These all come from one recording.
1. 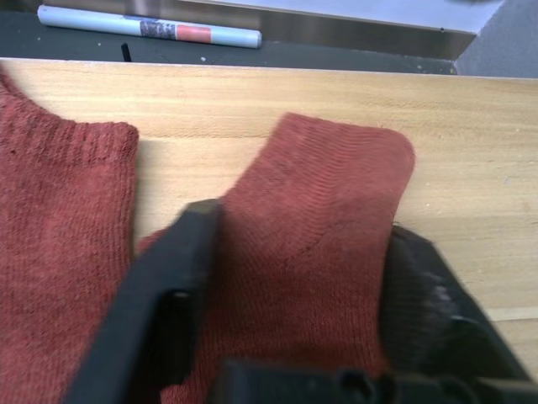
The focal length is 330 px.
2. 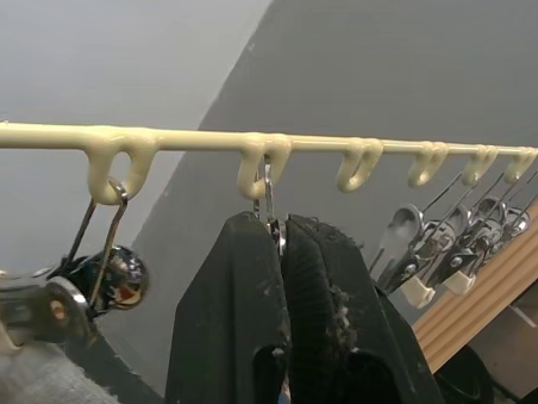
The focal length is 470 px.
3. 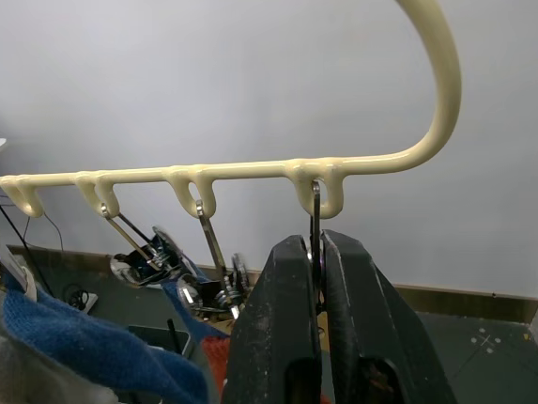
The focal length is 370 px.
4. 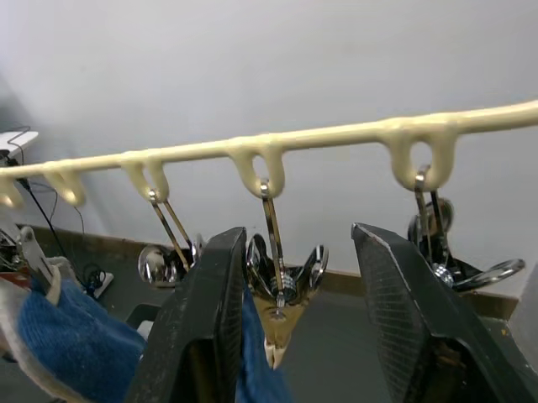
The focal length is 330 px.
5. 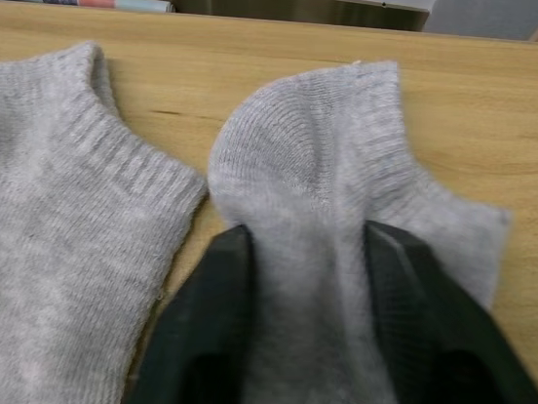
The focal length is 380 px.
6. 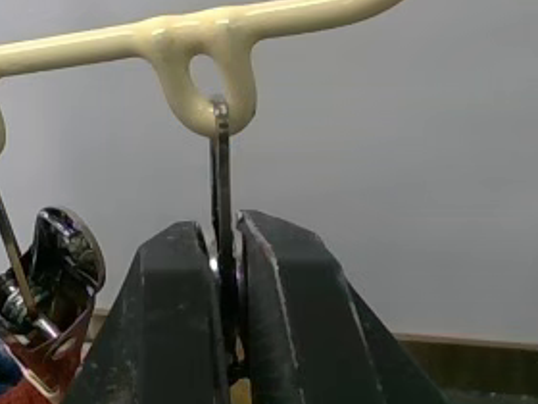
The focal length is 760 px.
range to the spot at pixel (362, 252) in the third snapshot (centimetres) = 8.3
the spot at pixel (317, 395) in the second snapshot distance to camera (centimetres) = 6.8
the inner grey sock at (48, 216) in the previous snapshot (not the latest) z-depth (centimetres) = 10.1
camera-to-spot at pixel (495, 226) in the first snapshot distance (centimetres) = 12.4
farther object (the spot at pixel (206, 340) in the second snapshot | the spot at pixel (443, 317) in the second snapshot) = spot at pixel (443, 317) in the second snapshot
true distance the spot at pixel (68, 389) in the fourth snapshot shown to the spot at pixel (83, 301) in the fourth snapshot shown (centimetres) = 5.0
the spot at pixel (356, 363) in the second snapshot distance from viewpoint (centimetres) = 6.4
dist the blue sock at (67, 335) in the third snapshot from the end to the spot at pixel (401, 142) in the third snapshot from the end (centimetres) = 20.7
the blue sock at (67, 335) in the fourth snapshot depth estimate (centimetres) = 18.9
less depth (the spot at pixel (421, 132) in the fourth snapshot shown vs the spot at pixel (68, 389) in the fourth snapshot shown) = spot at pixel (421, 132) in the fourth snapshot shown
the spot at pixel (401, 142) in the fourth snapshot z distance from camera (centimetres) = 8.9
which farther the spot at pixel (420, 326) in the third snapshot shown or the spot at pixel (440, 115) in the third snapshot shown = spot at pixel (440, 115) in the third snapshot shown
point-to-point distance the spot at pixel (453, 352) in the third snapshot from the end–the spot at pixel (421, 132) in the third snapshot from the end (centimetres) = 5.5
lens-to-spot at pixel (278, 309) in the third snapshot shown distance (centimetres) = 6.8
